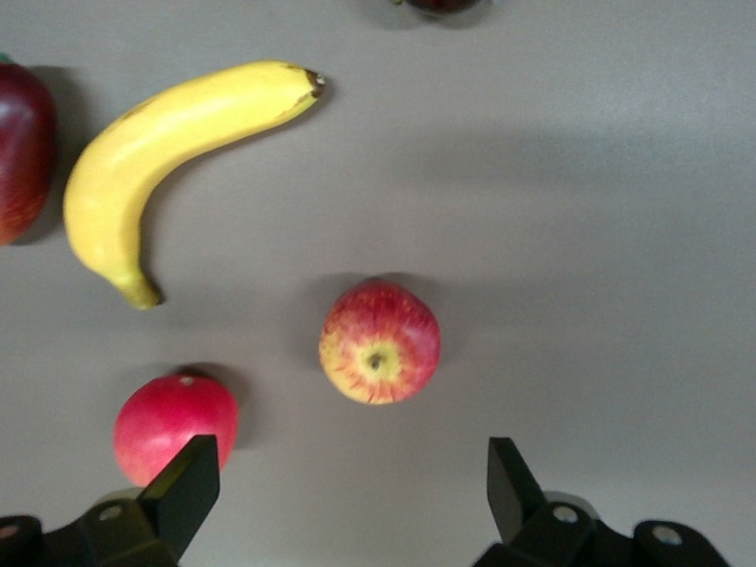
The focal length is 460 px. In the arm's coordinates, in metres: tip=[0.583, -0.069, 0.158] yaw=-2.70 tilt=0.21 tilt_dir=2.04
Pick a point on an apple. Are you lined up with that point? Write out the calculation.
Apple: at (380, 341)
Going straight down, the gripper lands at: (362, 345)
Offset right in the picture ≈ 0.011 m
Offset up in the picture ≈ 0.002 m
Picture right, in the arm's axes = (cos(yaw), sin(yaw)) = (cos(-2.70), sin(-2.70)) = (-0.904, -0.427)
Picture up, in the arm's axes = (-sin(yaw), cos(yaw)) = (0.427, -0.904)
Move = offset right × picture right + offset up × picture up = 0.011 × (-0.904, -0.427) + 0.002 × (0.427, -0.904) = (-0.009, -0.007) m
New position = tip + move = (0.583, -0.069) + (-0.009, -0.007) = (0.574, -0.076) m
Length of the move = √((-0.009)² + (-0.007)²) = 0.011 m
Lined up (within 0.02 m)? 0.011 < 0.02, so yes
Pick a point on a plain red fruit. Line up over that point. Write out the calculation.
Plain red fruit: at (176, 425)
Going straight down, the gripper lands at: (362, 345)
Offset right in the picture ≈ -0.117 m
Offset up in the picture ≈ -0.054 m
Picture right, in the arm's axes = (cos(yaw), sin(yaw)) = (cos(-2.70), sin(-2.70)) = (-0.904, -0.427)
Picture up, in the arm's axes = (-sin(yaw), cos(yaw)) = (0.427, -0.904)
Move = offset right × picture right + offset up × picture up = -0.117 × (-0.904, -0.427) + (-0.054) × (0.427, -0.904) = (0.083, 0.099) m
New position = tip + move = (0.583, -0.069) + (0.083, 0.099) = (0.666, 0.030) m
Length of the move = √(0.083² + 0.099²) = 0.129 m
Lined up to begin with (within 0.02 m)? 0.129 ≥ 0.02, so no
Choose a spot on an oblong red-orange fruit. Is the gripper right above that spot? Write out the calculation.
Oblong red-orange fruit: at (23, 149)
Going straight down, the gripper lands at: (362, 345)
Offset right in the picture ≈ -0.184 m
Offset up in the picture ≈ 0.111 m
Picture right, in the arm's axes = (cos(yaw), sin(yaw)) = (cos(-2.70), sin(-2.70)) = (-0.904, -0.427)
Picture up, in the arm's axes = (-sin(yaw), cos(yaw)) = (0.427, -0.904)
Move = offset right × picture right + offset up × picture up = -0.184 × (-0.904, -0.427) + 0.111 × (0.427, -0.904) = (0.214, -0.022) m
New position = tip + move = (0.583, -0.069) + (0.214, -0.022) = (0.797, -0.091) m
Length of the move = √(0.214² + (-0.022)²) = 0.215 m
Lined up (within 0.02 m)? 0.215 ≥ 0.02, so no
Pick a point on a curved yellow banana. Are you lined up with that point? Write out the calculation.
Curved yellow banana: at (154, 154)
Going straight down, the gripper lands at: (362, 345)
Offset right in the picture ≈ -0.113 m
Offset up in the picture ≈ 0.108 m
Picture right, in the arm's axes = (cos(yaw), sin(yaw)) = (cos(-2.70), sin(-2.70)) = (-0.904, -0.427)
Picture up, in the arm's axes = (-sin(yaw), cos(yaw)) = (0.427, -0.904)
Move = offset right × picture right + offset up × picture up = -0.113 × (-0.904, -0.427) + 0.108 × (0.427, -0.904) = (0.148, -0.049) m
New position = tip + move = (0.583, -0.069) + (0.148, -0.049) = (0.731, -0.118) m
Length of the move = √(0.148² + (-0.049)²) = 0.156 m
Lined up (within 0.02 m)? 0.156 ≥ 0.02, so no
